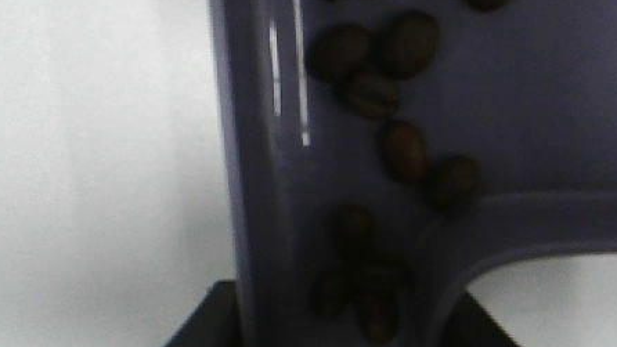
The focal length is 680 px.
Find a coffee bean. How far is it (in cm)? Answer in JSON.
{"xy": [407, 44], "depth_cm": 10.7}
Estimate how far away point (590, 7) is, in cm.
11.2
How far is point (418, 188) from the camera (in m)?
0.116
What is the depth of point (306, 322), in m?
0.120
